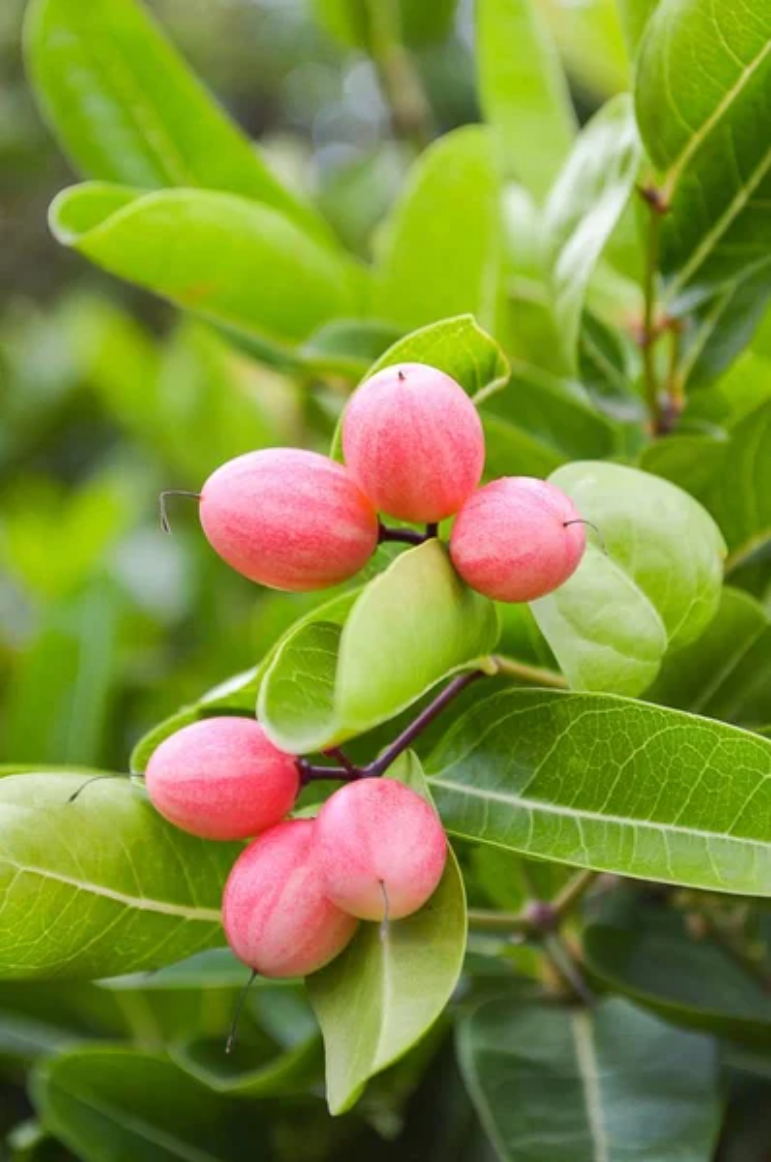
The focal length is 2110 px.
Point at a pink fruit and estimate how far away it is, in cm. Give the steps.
Position in the image: (289, 519)
Edge pixels: (202, 494), (376, 545)
Apparent span = sqrt((376 - 202)**2 + (545 - 494)**2) = 181 px
True span ~ 2.1 cm
Distance from the camera = focal length * true span / apparent span = 2110 * 2.1 / 181 = 24.5 cm
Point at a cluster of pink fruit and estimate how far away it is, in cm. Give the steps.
Position in the image: (326, 550)
Edge pixels: (256, 969), (431, 370)
Apparent span = sqrt((431 - 256)**2 + (969 - 370)**2) = 624 px
True span ~ 7.2 cm
Distance from the camera = focal length * true span / apparent span = 2110 * 7.2 / 624 = 24.3 cm
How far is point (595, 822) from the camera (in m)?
0.254
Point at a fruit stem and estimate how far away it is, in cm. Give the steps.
Position in the image: (421, 723)
Edge pixels: (367, 777), (483, 671)
Apparent span = sqrt((483 - 367)**2 + (777 - 671)**2) = 157 px
True span ~ 1.9 cm
Distance from the camera = focal length * true span / apparent span = 2110 * 1.9 / 157 = 25.5 cm
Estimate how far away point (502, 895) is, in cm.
31.8
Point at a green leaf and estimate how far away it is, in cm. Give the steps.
Position in the image: (390, 982)
Edge pixels: (332, 1110), (417, 762)
Apparent span = sqrt((417 - 332)**2 + (1110 - 762)**2) = 358 px
True span ~ 4.1 cm
Distance from the camera = focal length * true span / apparent span = 2110 * 4.1 / 358 = 24.2 cm
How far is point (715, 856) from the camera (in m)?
0.248
